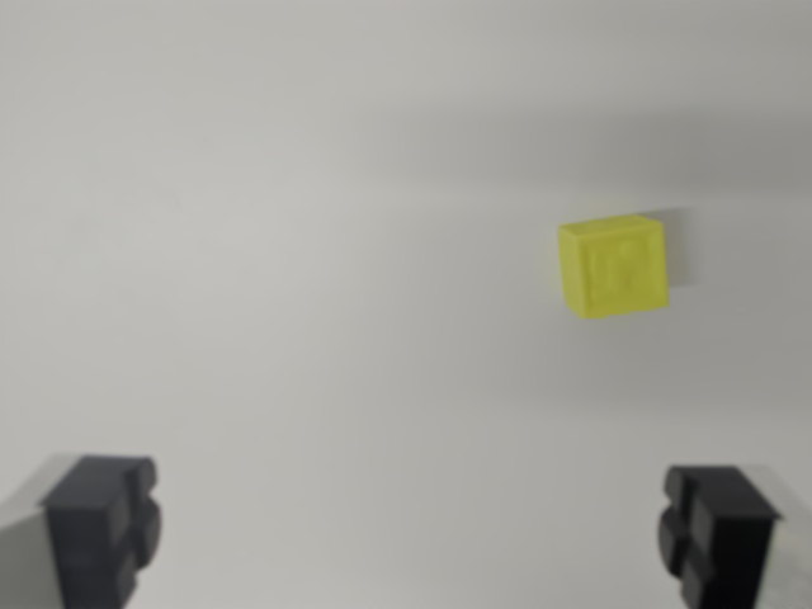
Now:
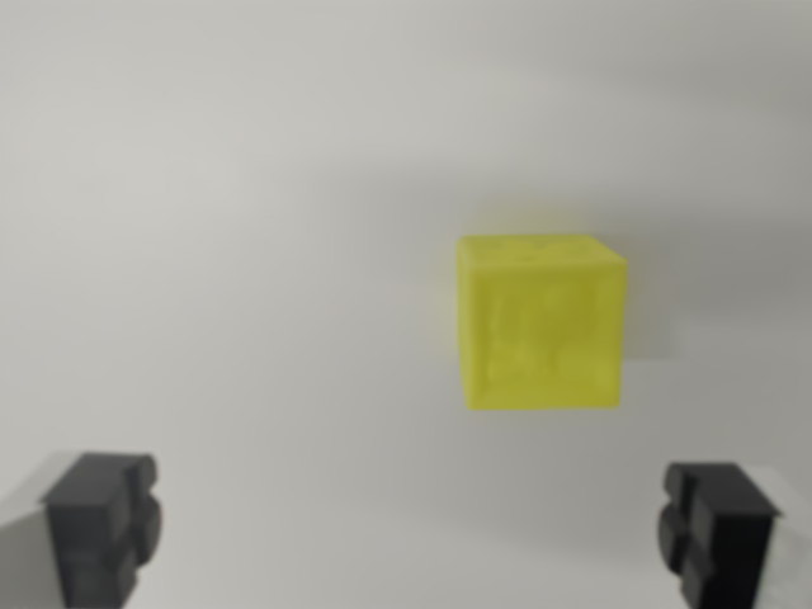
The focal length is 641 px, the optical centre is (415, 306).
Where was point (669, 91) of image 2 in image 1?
[673, 126]
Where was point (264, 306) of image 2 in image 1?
[444, 283]
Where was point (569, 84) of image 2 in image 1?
[614, 129]
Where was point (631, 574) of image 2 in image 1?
[692, 430]
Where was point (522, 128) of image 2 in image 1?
[589, 158]
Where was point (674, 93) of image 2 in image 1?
[676, 126]
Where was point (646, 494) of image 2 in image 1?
[695, 374]
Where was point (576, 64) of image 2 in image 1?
[617, 117]
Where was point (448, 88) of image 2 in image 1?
[543, 141]
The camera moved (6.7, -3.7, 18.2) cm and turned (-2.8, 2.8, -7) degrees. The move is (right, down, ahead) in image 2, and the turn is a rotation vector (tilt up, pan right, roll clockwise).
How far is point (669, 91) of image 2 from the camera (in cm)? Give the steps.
Same point in image 1: (673, 126)
Lens distortion: small
With the camera's turn undone = (673, 126) rotated by (2.8, -2.8, 7) degrees = (662, 127)
Parallax in y = 127 − 91 = 36 px
Pixels from centre = 127 − 306 = -179 px
Depth = (focal length × move down − pixels from centre × move ahead) ÷ parallax = (641 × (-3.7) − (-179) × 18.2) ÷ 36 = (-2371.7 − (-3257.8)) ÷ 36 = 886.1 ÷ 36 = 24.6 cm
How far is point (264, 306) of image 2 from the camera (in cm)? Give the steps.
Same point in image 1: (444, 283)
Lens distortion: small
With the camera's turn undone = (444, 283) rotated by (2.8, -2.8, 7) degrees = (417, 253)
Parallax in x = 417 − 264 = 153 px
Pixels from centre = 417 − 415 = 2 px
Depth = (focal length × move right − pixels from centre × move ahead) ÷ parallax = (641 × 6.7 − 2 × 18.2) ÷ 153 = (4294.7 − 36.4) ÷ 153 = 4258.3 ÷ 153 = 27.8 cm
